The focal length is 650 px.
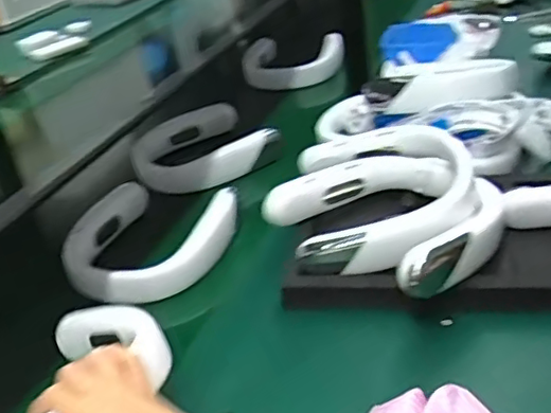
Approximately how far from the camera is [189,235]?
798 mm

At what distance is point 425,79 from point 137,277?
1.839 feet

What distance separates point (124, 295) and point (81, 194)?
1.048m

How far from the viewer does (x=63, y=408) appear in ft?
1.477

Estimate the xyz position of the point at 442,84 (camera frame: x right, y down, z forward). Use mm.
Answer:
(261, -192, 1009)

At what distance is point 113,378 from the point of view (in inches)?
18.17

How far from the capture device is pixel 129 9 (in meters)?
2.375

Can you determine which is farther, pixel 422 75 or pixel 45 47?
pixel 45 47

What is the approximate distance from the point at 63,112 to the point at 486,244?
73.66 inches

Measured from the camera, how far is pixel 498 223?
2.218ft

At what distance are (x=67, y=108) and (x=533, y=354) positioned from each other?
1928 millimetres

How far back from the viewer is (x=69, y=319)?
2.096 feet

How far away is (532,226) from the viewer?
2.321ft

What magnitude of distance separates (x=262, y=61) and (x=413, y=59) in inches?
14.60

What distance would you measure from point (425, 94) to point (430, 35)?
222 millimetres

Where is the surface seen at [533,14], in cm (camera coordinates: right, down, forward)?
(59.2, -44.2, 147.4)

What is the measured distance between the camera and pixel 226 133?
112.6 cm

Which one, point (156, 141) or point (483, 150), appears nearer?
point (483, 150)

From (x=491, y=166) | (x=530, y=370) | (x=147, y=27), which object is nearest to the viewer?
(x=530, y=370)

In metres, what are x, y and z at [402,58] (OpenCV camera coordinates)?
(0.230, -0.269, 1.173)

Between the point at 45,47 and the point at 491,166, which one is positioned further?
the point at 45,47

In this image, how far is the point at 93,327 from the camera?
0.614 m

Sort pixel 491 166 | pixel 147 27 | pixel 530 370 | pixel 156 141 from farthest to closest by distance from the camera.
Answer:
pixel 147 27 > pixel 156 141 > pixel 491 166 > pixel 530 370
